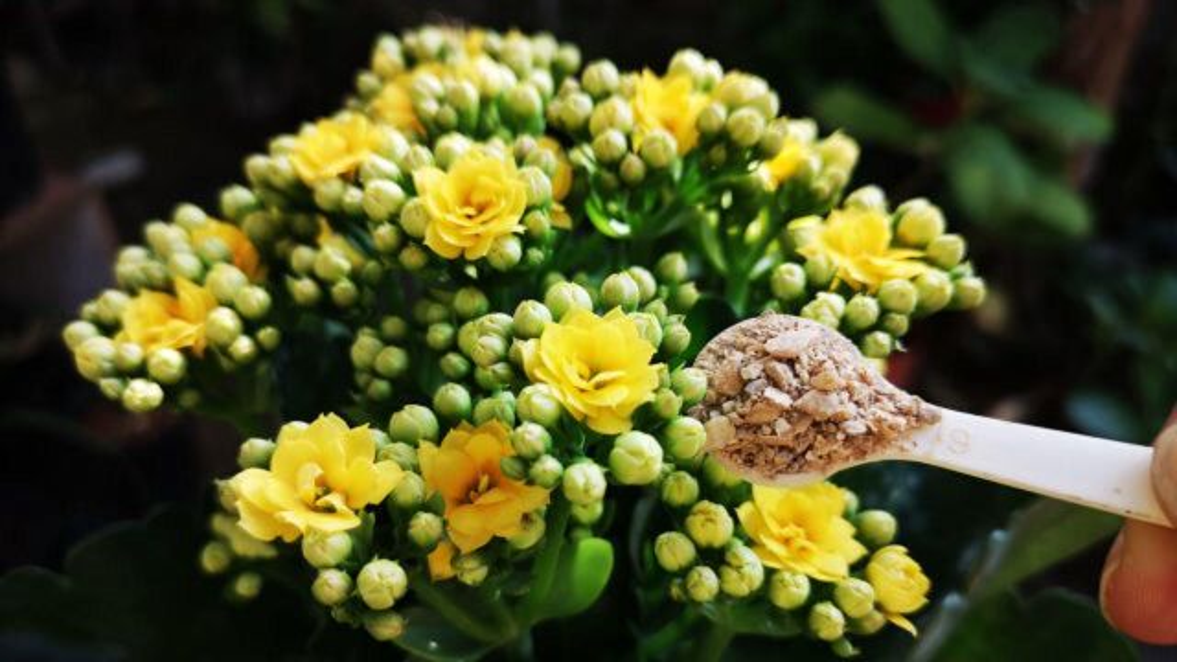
width of the yellow flower located at (313, 480), in cm?
Answer:
2
I want to know how far the white plastic spoon located at (1014, 464) is from the yellow flower located at (313, 480). (in cm)
Answer:
8
What's the range from the camera to the white plastic spoon located at (1014, 464), in cm?
Answer:
20
How far away does the yellow flower located at (313, 480) sit from the point where this was shot, in cm?
Answer:
20
